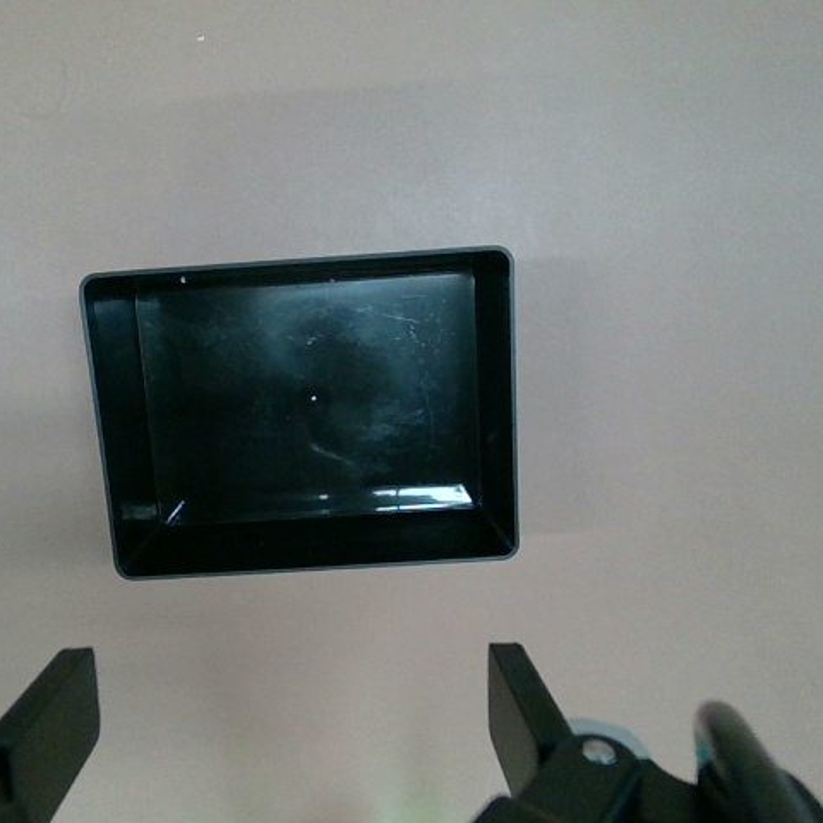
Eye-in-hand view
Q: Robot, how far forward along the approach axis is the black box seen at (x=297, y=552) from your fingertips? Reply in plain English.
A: Still 0.362 meters.
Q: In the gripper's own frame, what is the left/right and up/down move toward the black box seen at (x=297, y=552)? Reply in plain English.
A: It's 0.018 meters left and 0.094 meters down in the gripper's frame.
